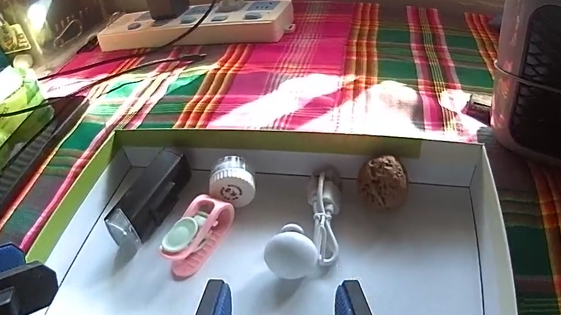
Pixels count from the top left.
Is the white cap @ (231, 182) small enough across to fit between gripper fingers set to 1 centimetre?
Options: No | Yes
No
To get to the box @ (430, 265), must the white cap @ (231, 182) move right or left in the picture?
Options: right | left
right
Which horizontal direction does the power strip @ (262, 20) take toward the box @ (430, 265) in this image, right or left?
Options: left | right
right
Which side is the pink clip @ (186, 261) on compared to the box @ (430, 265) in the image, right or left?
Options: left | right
left
